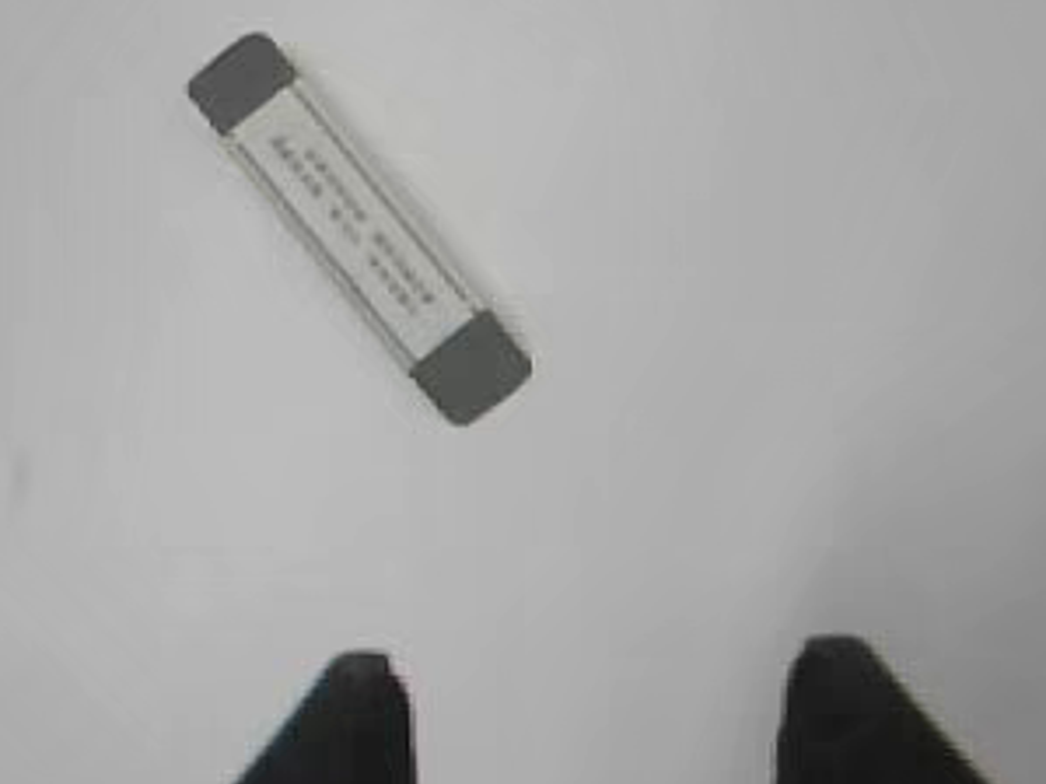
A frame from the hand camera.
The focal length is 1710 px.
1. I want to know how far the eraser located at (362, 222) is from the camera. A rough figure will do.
Roughly 24 cm.
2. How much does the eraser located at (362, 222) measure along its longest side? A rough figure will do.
Approximately 6 cm.
